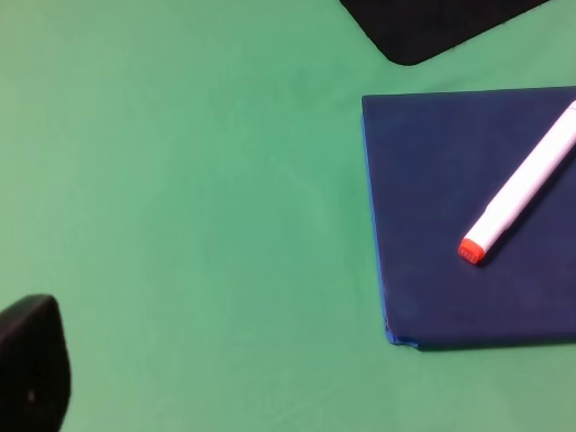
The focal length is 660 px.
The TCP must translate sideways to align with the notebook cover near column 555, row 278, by 128 millimeters right.
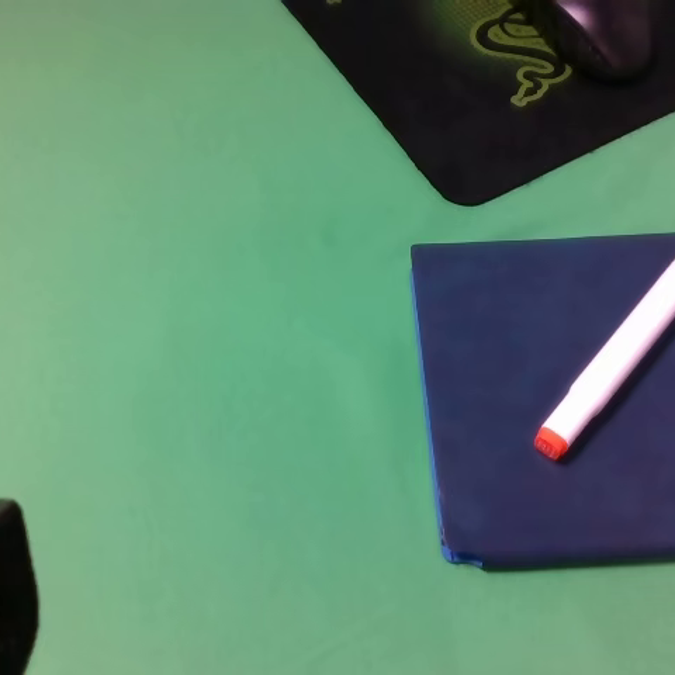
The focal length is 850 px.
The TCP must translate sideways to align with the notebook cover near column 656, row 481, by 127 millimeters right.
